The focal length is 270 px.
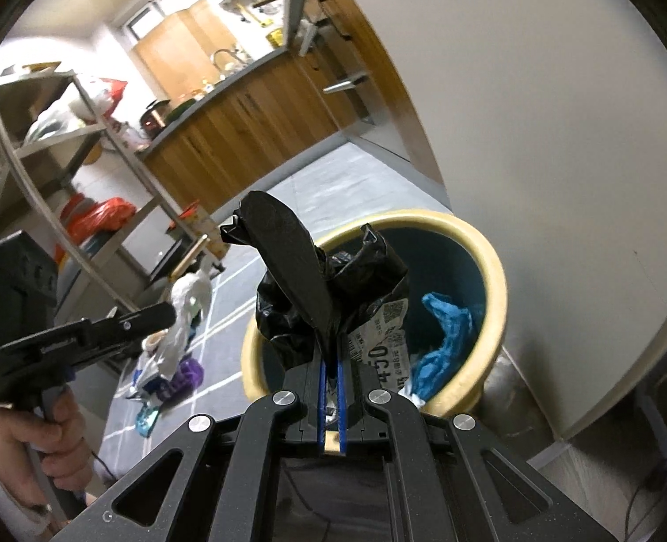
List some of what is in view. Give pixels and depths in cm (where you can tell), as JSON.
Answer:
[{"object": "metal shelf rack", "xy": [67, 140]}, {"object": "printed shipping label", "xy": [385, 339], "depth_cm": 13.1}, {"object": "black plastic bag", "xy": [332, 286], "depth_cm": 12.3}, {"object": "bin stand wooden cabinets", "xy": [244, 136], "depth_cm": 151.8}]

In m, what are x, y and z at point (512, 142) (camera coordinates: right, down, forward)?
(0.126, -0.091, 0.146)

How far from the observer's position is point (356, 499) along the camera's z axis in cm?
20.9

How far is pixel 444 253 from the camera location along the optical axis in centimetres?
27.5

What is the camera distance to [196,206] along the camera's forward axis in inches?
46.60

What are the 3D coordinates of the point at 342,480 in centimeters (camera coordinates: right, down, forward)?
(0.9, 19.7, 20.2)

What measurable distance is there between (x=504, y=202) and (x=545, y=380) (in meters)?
0.236

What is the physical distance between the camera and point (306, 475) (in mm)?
196

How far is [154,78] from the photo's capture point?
1.521 metres

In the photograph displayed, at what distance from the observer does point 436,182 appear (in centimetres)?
63.4

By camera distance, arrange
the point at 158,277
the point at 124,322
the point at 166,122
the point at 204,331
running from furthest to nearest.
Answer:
1. the point at 166,122
2. the point at 158,277
3. the point at 204,331
4. the point at 124,322

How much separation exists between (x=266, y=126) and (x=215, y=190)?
0.559m

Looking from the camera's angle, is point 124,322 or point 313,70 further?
point 313,70

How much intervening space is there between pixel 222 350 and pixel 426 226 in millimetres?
308

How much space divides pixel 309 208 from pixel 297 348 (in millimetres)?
1095

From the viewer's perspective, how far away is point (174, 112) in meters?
1.306

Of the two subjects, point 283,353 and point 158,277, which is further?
point 158,277

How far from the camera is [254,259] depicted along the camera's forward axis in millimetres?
498
